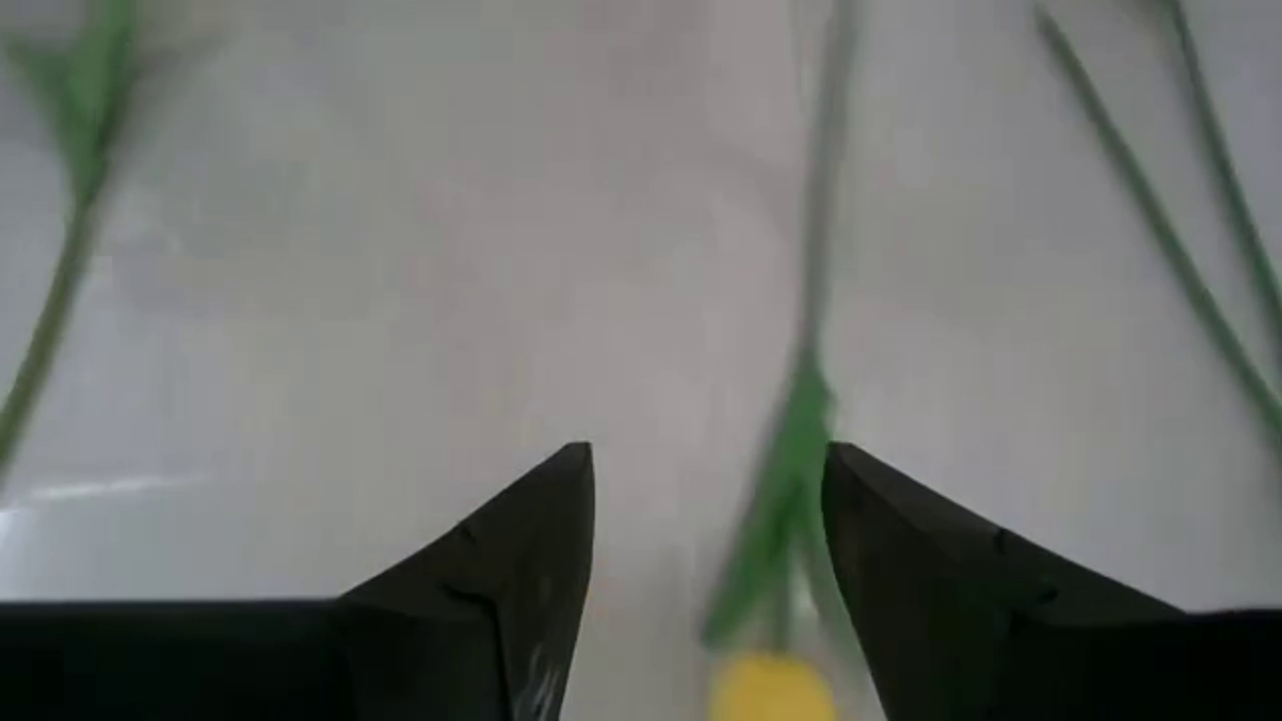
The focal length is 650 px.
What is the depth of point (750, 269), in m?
0.241
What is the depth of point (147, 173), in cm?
26.9
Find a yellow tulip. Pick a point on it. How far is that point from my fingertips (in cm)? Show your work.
Where the fingertips would meet: pixel (714, 474), depth ≈ 10.9 cm
Yellow tulip: pixel (762, 687), depth ≈ 17.3 cm
Forward = object depth - fingertip depth = 17.3 - 10.9 = 6.4 cm
Right of the fingertips ≈ 1.9 cm
Down from the fingertips ≈ 6.8 cm
Total distance = sqrt(forward^2 + right^2 + down^2) = sqrt(6.4^2 + 1.9^2 + 6.8^2) = 9.5 cm
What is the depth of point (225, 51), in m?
0.292
